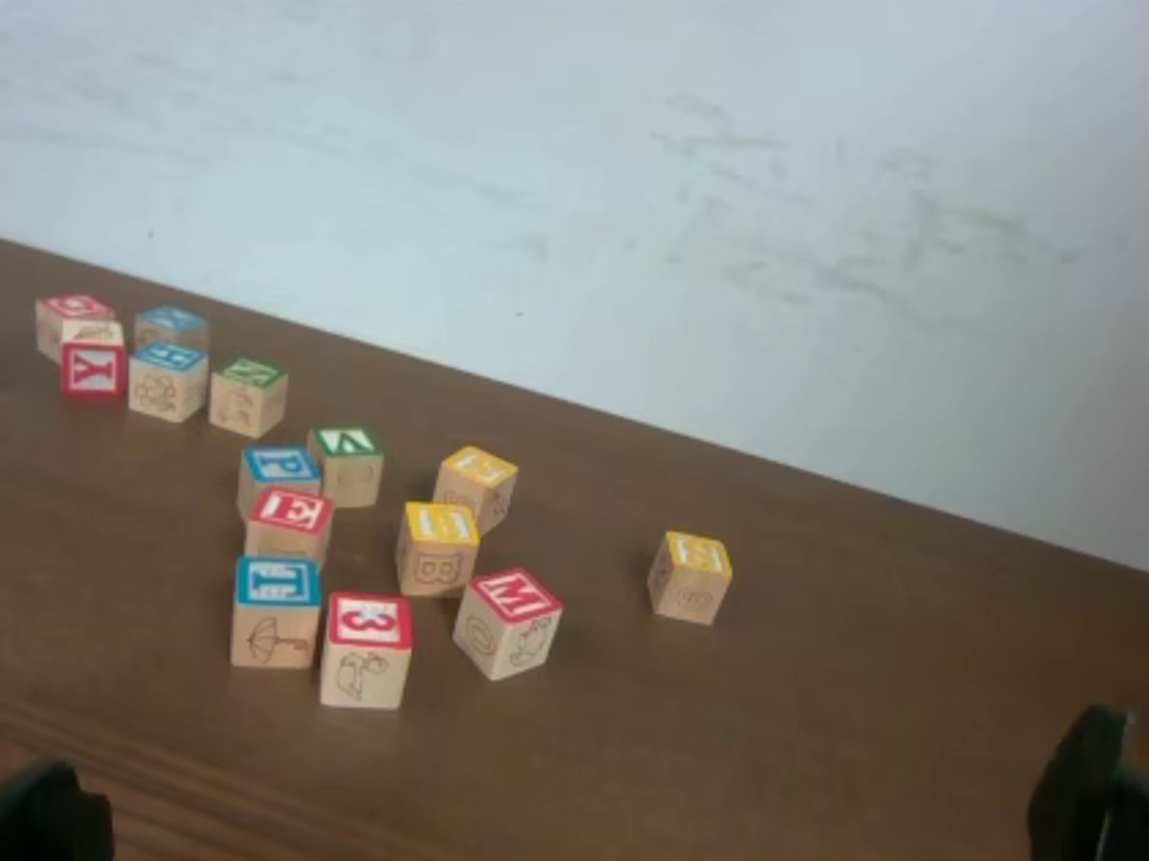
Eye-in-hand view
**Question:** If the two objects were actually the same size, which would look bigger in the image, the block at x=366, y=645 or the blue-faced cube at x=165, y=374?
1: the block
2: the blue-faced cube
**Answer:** 1

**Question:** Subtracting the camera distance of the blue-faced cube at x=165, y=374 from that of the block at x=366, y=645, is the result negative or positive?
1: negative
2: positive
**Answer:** 1

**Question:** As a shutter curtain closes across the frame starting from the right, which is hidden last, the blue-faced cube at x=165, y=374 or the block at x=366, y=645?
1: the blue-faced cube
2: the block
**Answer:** 1

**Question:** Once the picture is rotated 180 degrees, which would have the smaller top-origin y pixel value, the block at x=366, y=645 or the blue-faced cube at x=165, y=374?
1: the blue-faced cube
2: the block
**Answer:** 2

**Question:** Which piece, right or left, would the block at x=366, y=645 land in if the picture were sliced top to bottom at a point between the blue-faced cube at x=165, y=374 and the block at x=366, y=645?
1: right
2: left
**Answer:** 1

